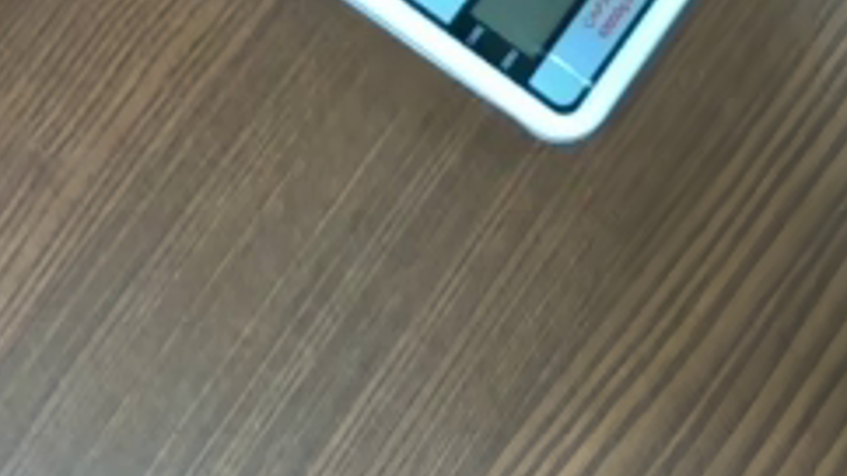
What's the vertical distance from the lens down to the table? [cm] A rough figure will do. It's 30 cm up.
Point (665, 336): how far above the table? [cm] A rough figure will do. Its height is 0 cm.
